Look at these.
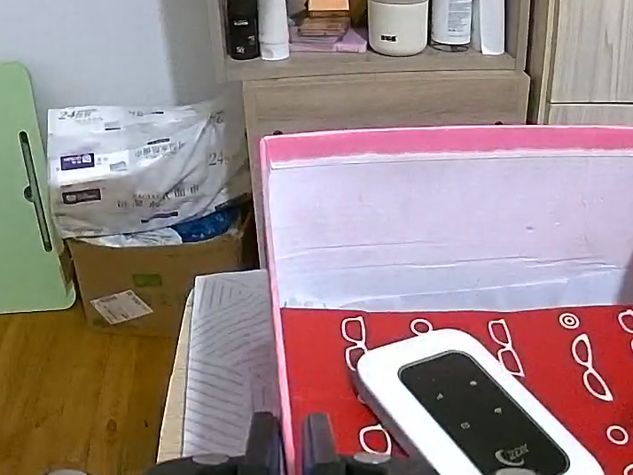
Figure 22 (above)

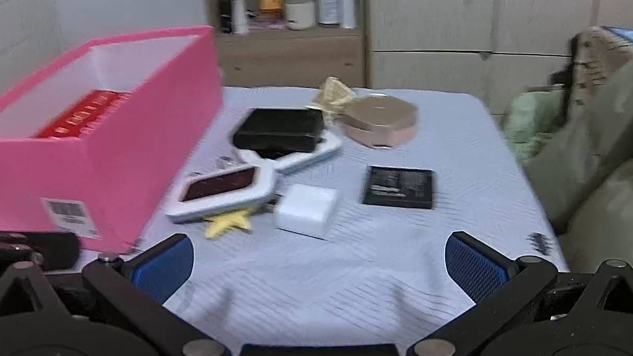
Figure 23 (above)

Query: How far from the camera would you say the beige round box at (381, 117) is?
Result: About 0.43 metres
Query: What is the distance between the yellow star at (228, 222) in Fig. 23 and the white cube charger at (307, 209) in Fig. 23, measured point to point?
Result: About 0.07 metres
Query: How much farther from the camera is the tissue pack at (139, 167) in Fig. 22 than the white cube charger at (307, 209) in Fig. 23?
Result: 0.86 metres
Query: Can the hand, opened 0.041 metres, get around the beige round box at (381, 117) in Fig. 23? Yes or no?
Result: No
